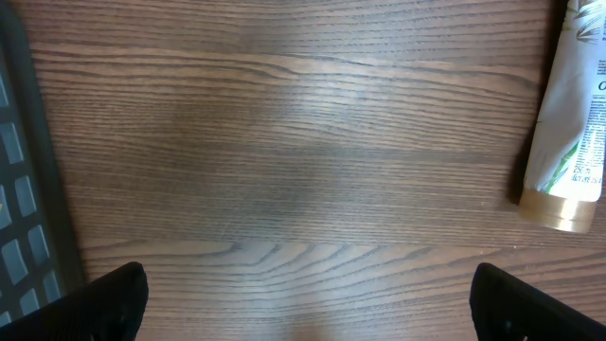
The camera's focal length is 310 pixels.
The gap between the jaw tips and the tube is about 9.9 in.
